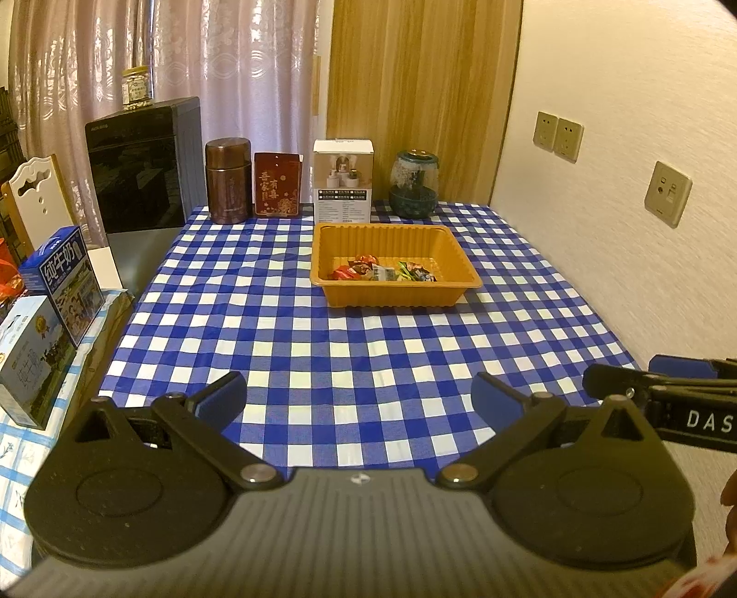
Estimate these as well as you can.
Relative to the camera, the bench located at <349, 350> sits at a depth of 19.4 inches.
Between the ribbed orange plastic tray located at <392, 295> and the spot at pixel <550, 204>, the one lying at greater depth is the spot at pixel <550, 204>.
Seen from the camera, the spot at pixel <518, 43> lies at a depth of 27.7 inches.
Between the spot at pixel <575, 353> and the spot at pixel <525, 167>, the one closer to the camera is the spot at pixel <575, 353>.
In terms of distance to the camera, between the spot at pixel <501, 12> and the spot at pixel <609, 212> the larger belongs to the spot at pixel <501, 12>.
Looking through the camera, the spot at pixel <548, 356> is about 19.4 inches away.
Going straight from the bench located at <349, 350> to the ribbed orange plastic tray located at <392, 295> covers 4.7 inches.
